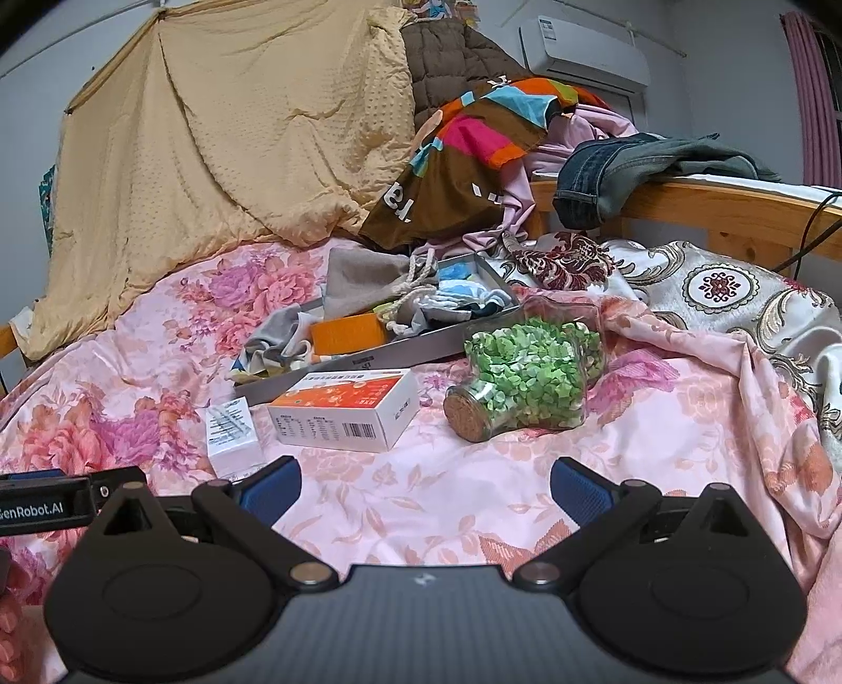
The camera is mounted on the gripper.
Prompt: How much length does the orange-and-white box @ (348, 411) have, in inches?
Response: Approximately 5.8in.

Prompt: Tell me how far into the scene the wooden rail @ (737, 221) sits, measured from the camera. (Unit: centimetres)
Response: Approximately 32.8cm.

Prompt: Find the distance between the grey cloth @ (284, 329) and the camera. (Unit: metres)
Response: Approximately 0.482m.

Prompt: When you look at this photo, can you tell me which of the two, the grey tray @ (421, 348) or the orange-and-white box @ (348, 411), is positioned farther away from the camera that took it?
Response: The grey tray.

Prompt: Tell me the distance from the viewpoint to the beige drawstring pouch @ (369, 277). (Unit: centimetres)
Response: Approximately 45.1cm.

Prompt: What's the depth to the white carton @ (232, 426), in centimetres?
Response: Approximately 35.5cm.

